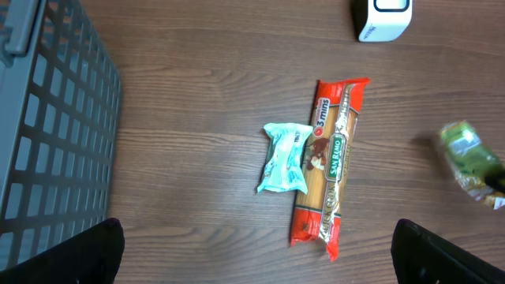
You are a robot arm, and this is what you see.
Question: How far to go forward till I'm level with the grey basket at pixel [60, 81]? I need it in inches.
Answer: Roughly 7.2 in.

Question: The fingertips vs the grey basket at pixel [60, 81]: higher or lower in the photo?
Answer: In the photo, the fingertips appear lower than the grey basket at pixel [60, 81].

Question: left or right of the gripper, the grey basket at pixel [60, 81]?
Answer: I'd say left.

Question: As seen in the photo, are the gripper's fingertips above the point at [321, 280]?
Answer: Yes.

